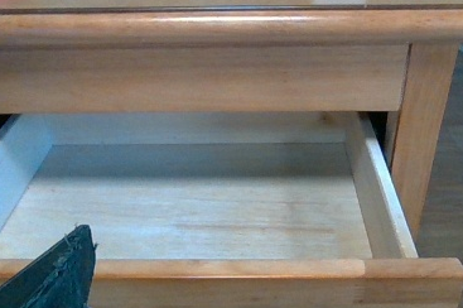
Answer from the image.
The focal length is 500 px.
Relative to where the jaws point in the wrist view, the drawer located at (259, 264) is 14.0 cm down.
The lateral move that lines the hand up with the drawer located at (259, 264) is 0.4 cm left.
